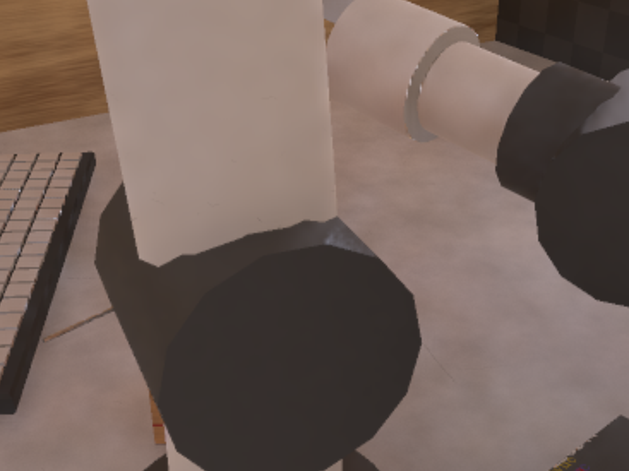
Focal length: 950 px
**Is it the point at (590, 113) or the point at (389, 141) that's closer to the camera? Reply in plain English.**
Of the point at (590, 113) and the point at (389, 141), the camera is closer to the point at (590, 113).

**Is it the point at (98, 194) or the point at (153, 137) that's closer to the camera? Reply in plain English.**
Of the point at (98, 194) and the point at (153, 137), the camera is closer to the point at (153, 137).

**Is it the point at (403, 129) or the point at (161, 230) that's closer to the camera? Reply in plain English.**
Of the point at (403, 129) and the point at (161, 230), the camera is closer to the point at (161, 230).

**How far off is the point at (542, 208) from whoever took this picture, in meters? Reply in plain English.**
The point at (542, 208) has a depth from the camera of 0.459 metres.

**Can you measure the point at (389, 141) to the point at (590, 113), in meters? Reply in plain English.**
The vector from the point at (389, 141) to the point at (590, 113) has a length of 0.423 metres.

